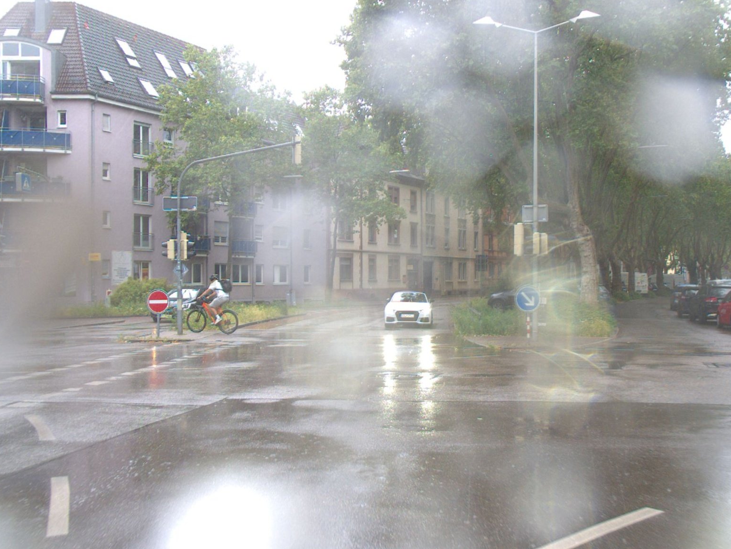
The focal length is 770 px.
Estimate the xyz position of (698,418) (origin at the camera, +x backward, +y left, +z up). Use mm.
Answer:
(-8215, -3612, -1485)

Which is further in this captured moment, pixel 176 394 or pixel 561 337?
pixel 176 394

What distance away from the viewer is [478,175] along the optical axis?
160 ft

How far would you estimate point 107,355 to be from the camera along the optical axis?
70.1ft

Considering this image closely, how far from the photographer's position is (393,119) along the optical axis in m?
33.4

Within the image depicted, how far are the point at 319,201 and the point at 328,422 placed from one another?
56433 mm

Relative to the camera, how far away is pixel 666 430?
7.51m

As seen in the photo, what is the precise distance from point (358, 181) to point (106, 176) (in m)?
18.8

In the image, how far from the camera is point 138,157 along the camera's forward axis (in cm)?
4827

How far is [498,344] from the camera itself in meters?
19.5

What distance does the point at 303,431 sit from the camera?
7.65 metres

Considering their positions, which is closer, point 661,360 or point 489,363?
point 661,360

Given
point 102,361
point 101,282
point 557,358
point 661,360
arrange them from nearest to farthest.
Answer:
point 661,360 < point 557,358 < point 102,361 < point 101,282

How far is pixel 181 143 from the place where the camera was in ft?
168

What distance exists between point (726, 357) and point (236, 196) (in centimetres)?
3676

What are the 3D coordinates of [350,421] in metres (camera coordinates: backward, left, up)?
(-8.28, 0.16, -1.51)

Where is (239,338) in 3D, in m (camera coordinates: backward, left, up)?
(-22.49, 3.67, -1.78)

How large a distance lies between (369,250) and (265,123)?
88.4 feet

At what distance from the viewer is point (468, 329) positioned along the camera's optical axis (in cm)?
2434

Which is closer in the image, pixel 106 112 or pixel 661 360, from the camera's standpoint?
pixel 661 360

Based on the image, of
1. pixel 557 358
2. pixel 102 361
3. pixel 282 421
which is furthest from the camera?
pixel 102 361

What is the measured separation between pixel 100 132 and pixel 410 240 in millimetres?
37181

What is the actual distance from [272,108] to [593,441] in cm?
3733
